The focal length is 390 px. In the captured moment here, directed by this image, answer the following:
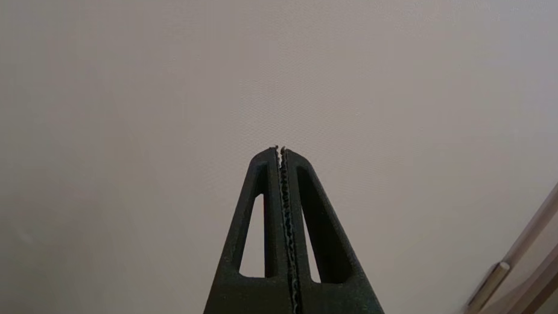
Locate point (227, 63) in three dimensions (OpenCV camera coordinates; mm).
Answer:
(-56, -99, 420)

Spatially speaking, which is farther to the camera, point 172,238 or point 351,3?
point 172,238

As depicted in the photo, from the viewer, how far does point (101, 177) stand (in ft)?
1.65

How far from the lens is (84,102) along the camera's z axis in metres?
0.44

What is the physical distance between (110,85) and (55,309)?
507mm

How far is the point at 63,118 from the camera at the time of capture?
1.465 feet

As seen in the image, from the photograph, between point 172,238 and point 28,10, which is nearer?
point 28,10

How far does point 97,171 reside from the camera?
0.49 meters

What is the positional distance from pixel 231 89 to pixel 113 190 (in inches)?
8.89

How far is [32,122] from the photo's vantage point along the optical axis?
44.6cm

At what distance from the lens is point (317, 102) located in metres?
0.45

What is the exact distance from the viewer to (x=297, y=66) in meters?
0.42

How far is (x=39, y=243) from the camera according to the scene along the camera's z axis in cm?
57.3

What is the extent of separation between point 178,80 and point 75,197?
0.794 ft

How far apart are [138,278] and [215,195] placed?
0.24 metres

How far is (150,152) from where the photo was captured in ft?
1.58

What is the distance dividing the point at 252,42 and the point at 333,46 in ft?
0.27

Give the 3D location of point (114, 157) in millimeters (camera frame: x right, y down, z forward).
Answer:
(-211, 0, 485)

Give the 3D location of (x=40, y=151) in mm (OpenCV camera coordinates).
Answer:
(-305, -8, 472)

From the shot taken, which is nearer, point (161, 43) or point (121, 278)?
point (161, 43)

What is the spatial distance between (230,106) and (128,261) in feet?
1.10
